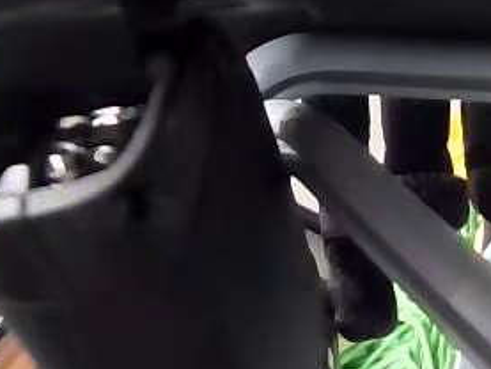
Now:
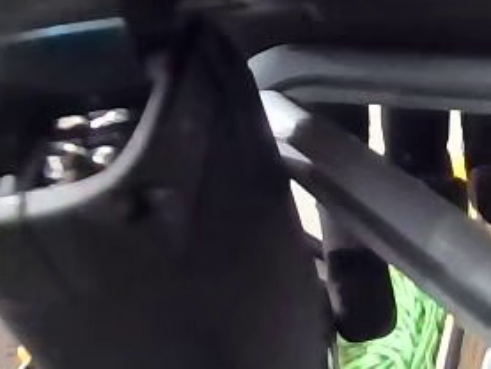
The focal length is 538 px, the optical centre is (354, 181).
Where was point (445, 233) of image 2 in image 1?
moved
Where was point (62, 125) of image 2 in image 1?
moved
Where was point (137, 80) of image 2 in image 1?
on the gripper
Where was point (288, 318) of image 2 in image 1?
on the gripper
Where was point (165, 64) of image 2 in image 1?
on the gripper
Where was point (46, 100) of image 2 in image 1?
on the gripper
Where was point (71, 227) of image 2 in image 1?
on the gripper
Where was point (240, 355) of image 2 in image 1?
on the gripper
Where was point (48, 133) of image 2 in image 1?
on the gripper
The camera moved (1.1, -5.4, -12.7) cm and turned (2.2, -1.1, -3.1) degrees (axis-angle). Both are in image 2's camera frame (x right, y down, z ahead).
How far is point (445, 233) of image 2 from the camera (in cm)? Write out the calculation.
In image 1: it moved, so can't triangulate
Estimated depth ≈ 7.9 cm
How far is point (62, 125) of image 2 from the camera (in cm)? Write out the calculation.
In image 1: it moved, so can't triangulate
Estimated depth ≈ 5.8 cm
